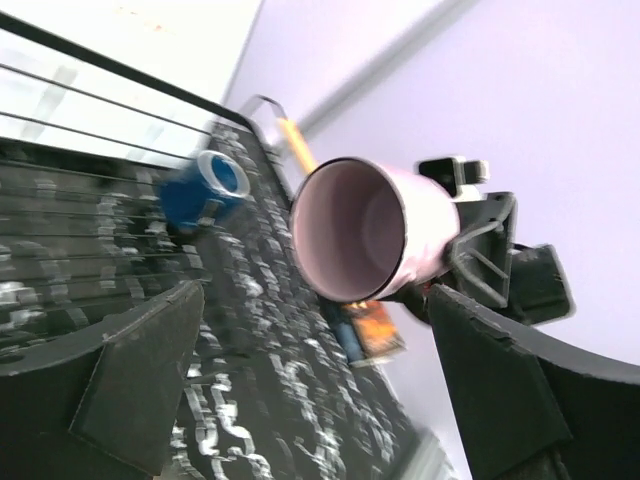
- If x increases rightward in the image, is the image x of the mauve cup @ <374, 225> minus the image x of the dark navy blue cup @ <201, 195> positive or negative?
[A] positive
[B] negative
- A
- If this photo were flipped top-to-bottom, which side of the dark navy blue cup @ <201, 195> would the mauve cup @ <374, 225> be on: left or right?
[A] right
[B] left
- A
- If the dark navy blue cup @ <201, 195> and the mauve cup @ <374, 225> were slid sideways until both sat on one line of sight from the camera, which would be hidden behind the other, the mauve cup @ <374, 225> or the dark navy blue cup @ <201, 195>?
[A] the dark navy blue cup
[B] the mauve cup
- A
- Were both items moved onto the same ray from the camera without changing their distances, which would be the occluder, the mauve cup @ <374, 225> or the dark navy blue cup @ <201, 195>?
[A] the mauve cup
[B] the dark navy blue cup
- A
